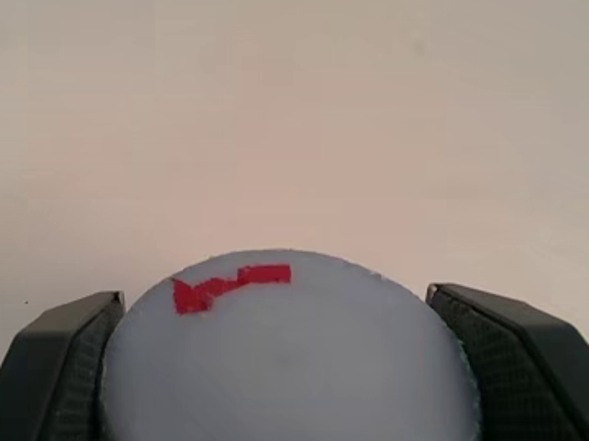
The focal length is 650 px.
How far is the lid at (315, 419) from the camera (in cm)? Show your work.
Actual size ≈ 4.5 cm
Edge pixels: (103, 419), (480, 419)
Size in pixels = 480 − 103 = 377 px
Distance = focal length × actual size ÷ size in pixels = 650 × 4.5 ÷ 377 = 7.8 cm
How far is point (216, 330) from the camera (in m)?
0.083
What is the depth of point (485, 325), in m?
0.081
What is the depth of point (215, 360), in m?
0.079
